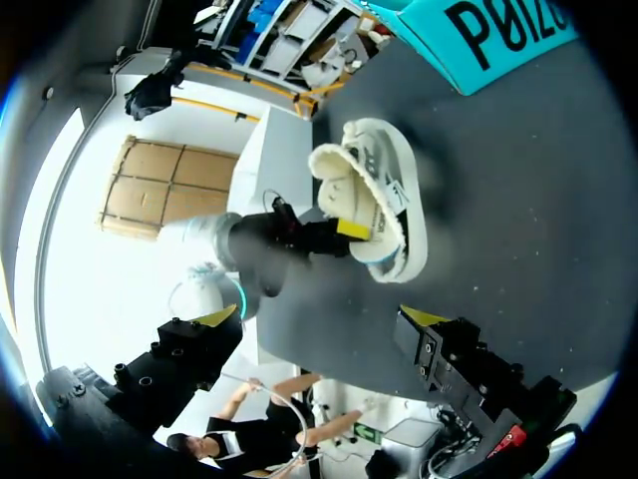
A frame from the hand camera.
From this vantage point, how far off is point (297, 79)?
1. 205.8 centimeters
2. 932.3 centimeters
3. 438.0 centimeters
1
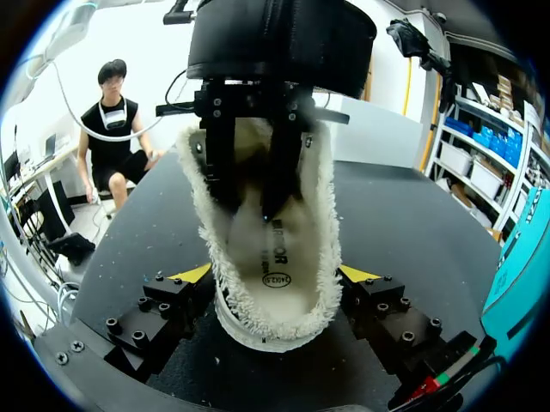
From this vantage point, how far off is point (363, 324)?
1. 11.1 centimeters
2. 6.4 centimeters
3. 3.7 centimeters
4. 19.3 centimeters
2
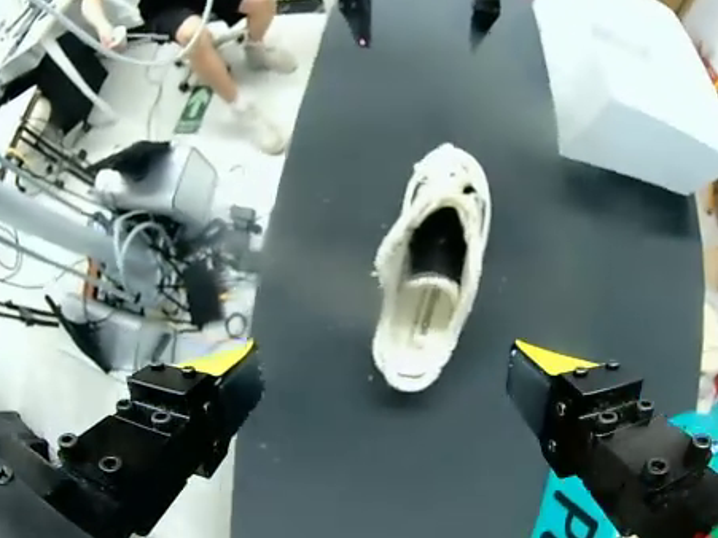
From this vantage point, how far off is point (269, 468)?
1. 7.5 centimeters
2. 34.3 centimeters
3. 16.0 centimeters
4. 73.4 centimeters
2
